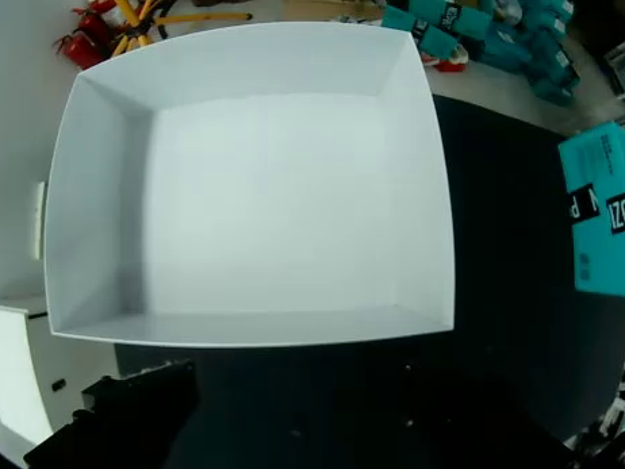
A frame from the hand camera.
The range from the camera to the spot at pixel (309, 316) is 30.3 cm.
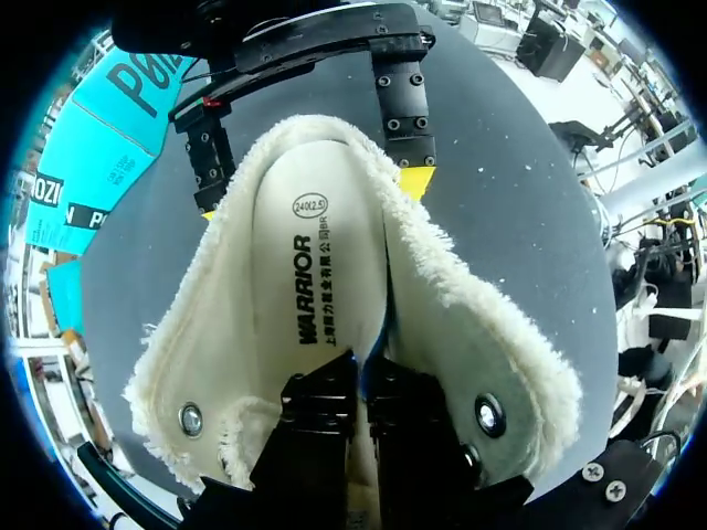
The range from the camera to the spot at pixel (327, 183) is 9.9 cm.
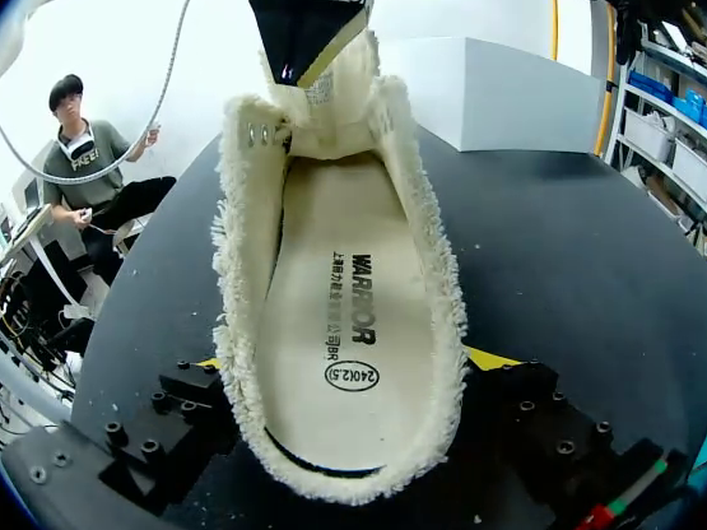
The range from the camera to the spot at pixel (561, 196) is 20.5 cm.
